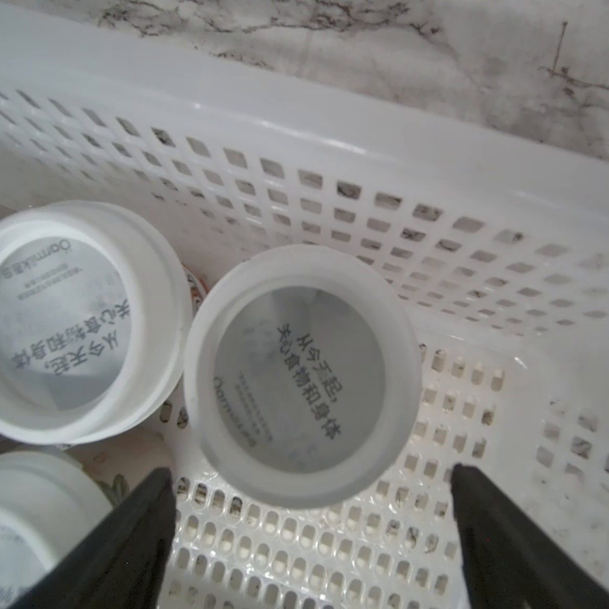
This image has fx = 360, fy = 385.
The basket at (603,295) is positioned to the gripper's right.
The approach depth from the fingertips to the basket at (603,295) is about 2.9 cm.
